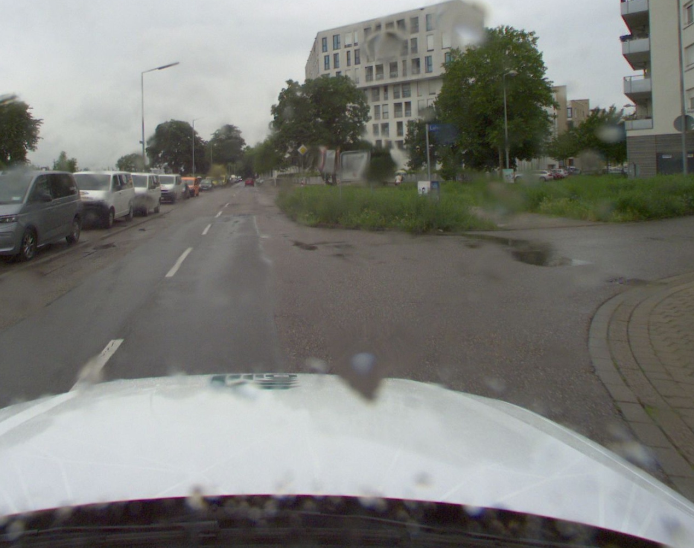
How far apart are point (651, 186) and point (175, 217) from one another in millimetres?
16804

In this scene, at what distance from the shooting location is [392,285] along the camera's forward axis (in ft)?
24.9

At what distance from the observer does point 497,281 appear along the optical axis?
7.93 metres

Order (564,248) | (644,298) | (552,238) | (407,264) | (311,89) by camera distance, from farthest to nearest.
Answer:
(311,89) > (552,238) > (564,248) > (407,264) > (644,298)

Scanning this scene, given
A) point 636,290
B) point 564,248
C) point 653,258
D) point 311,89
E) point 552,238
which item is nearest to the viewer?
point 636,290

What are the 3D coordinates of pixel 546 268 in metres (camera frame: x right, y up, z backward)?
(2.98, 0.15, -9.07)

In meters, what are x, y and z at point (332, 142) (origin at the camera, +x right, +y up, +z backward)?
(-1.57, 13.07, -53.34)

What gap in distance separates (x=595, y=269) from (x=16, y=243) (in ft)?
33.3

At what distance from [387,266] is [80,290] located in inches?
189

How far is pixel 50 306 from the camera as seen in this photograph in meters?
6.30

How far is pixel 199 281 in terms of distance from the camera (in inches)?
301

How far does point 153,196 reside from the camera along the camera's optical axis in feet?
77.3

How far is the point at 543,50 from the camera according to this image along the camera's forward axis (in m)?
52.5

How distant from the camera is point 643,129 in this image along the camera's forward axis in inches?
1562

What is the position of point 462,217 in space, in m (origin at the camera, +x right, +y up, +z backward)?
(3.05, 1.60, -15.44)

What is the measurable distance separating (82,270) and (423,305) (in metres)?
6.22

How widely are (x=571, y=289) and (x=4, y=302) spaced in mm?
7491

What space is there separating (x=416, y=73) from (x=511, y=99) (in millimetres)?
29921

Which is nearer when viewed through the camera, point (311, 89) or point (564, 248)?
point (564, 248)

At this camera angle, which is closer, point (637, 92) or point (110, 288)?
point (110, 288)

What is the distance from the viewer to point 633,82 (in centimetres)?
3942

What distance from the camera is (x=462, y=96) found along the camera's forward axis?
54.1 meters

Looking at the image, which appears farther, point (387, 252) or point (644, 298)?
point (387, 252)
